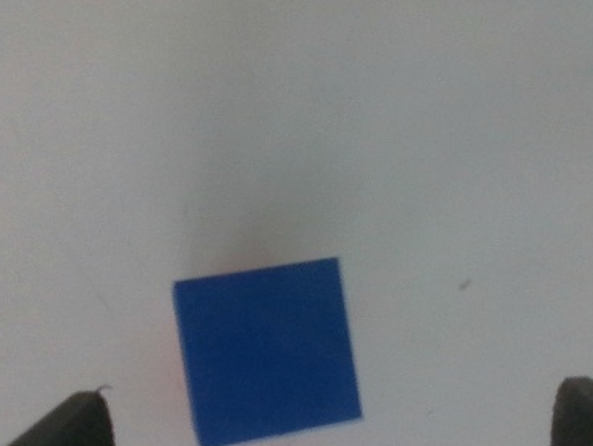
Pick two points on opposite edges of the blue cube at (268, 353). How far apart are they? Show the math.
Real span: about 5.0 cm
Edges: (184, 367), (350, 340)
Apparent span = sqrt((350 - 184)^2 + (367 - 340)^2) = 168 px
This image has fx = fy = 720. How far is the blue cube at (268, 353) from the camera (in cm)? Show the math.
Distance = focal length * real span / apparent span = 720 * 5.0 / 168 = 21.4 cm
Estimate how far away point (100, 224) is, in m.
0.337
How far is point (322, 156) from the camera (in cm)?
35.9
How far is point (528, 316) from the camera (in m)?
0.373
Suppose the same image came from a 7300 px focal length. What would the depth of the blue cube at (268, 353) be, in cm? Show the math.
Distance = focal length * real span / apparent span = 7300 * 5.0 / 168 = 217.3 cm
